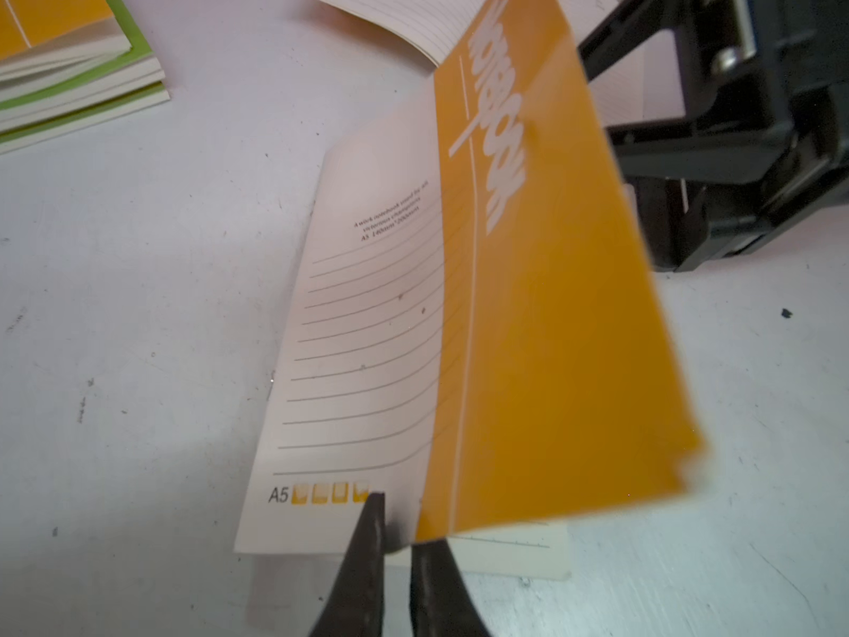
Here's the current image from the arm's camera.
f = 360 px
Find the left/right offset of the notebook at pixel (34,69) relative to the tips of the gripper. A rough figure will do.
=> 7 inches to the left.
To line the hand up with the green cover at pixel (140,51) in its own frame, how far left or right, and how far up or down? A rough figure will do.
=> 6 inches to the left; 5 inches up.
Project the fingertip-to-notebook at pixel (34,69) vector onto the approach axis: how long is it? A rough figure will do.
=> 6 inches.
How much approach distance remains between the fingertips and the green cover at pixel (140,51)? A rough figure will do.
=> 7 inches.
